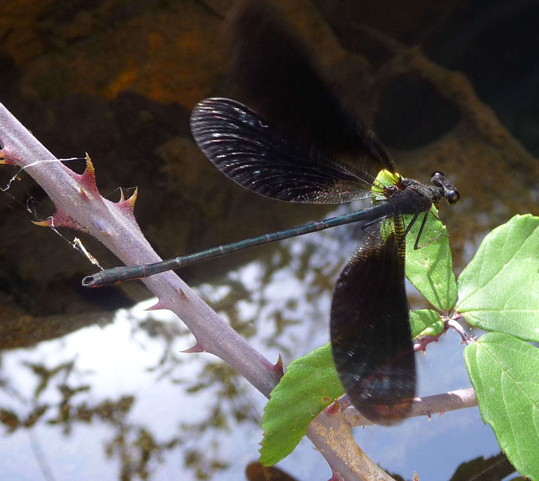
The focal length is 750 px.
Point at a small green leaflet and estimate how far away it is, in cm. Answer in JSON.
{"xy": [297, 403], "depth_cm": 9.3}
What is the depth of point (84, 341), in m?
0.132
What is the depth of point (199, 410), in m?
0.129
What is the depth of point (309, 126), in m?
0.119
